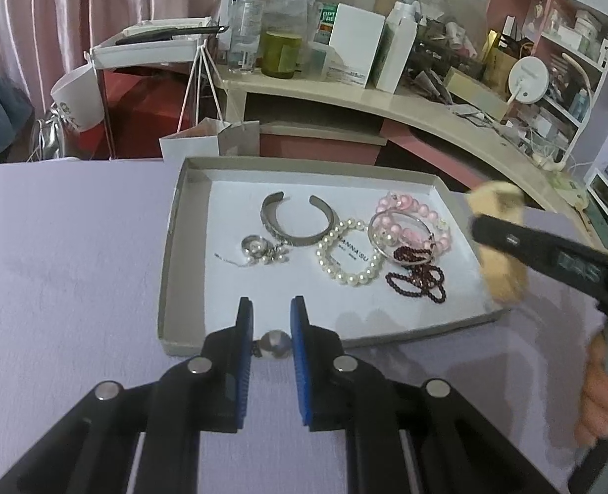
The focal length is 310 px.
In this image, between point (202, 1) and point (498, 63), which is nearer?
point (202, 1)

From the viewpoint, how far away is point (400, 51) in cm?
58.1

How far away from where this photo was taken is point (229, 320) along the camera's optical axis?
0.204m

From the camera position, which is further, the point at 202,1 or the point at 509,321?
the point at 202,1

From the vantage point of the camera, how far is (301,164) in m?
0.305

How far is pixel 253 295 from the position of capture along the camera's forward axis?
8.74 inches

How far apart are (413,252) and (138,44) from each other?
1.717ft

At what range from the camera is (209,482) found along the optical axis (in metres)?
0.131

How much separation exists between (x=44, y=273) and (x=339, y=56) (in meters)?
0.675

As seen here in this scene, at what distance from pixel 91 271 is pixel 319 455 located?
0.214 meters

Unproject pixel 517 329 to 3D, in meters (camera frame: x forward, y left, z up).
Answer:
(0.253, -0.225, -0.088)

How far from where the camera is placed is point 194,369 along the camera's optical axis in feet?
0.232

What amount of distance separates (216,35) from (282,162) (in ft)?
1.506

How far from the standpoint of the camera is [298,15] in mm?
508

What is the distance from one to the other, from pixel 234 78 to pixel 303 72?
0.533 feet

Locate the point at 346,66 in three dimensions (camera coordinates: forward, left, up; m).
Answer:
(0.601, -0.107, 0.408)

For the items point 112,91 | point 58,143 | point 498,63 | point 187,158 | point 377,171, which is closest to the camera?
point 187,158

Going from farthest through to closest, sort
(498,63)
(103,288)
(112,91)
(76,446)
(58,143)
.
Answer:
1. (498,63)
2. (58,143)
3. (112,91)
4. (103,288)
5. (76,446)

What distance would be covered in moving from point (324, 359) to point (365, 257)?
196 mm

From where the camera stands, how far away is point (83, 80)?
0.352m

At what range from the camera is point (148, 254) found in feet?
0.732

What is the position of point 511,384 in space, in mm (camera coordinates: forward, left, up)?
(211, -194, -127)

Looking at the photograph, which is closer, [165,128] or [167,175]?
[167,175]
